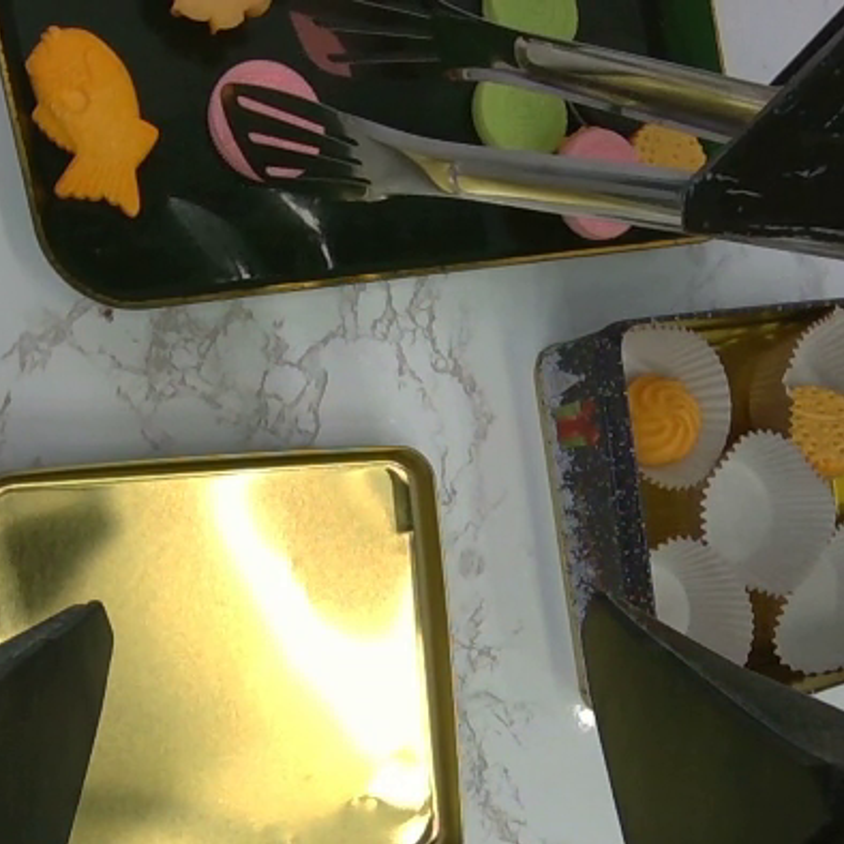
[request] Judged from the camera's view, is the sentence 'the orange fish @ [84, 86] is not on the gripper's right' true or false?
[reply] True
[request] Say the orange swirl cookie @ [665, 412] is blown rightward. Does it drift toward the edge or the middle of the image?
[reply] The edge
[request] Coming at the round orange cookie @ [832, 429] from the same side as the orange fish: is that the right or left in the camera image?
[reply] Left
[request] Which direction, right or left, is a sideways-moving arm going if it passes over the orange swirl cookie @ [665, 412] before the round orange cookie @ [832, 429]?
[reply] Right
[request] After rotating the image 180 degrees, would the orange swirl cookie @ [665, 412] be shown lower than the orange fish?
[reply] No
